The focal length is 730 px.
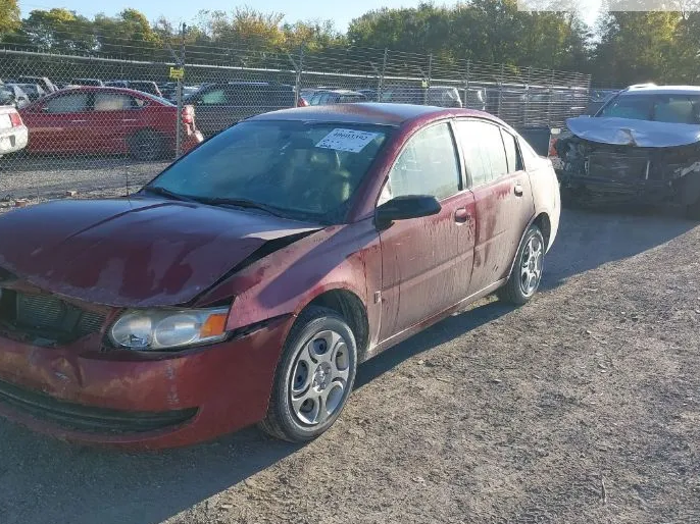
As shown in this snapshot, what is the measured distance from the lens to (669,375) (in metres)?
4.71

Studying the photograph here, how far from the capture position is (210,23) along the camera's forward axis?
66347 millimetres

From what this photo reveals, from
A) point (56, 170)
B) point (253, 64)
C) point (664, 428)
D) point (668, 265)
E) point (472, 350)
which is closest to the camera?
point (664, 428)

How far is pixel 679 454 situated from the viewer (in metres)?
3.70

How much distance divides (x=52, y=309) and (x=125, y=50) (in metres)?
16.6

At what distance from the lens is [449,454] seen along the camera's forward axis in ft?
11.9

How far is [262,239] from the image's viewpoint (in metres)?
3.40

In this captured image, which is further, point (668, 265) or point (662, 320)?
point (668, 265)

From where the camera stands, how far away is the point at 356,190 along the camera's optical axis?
4.08m

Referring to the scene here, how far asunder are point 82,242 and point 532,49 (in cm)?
5355

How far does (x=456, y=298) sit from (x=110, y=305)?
2.53m

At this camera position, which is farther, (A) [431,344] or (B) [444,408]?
(A) [431,344]

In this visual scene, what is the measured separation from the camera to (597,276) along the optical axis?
23.3 feet

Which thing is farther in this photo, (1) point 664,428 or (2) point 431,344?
(2) point 431,344

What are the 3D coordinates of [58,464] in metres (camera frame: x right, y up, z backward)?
(-1.36, -0.94, -3.32)

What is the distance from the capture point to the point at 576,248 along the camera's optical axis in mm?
8391

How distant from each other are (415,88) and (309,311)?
14.2 meters

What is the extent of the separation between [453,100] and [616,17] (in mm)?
38866

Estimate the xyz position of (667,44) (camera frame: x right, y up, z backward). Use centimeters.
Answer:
(2156, 1478, -5055)

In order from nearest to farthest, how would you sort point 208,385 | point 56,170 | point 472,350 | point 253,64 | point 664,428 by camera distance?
point 208,385 → point 664,428 → point 472,350 → point 56,170 → point 253,64

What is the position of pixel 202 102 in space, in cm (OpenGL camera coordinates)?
(-296, 320, -1456)

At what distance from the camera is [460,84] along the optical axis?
66.7ft

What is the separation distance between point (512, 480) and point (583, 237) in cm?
615
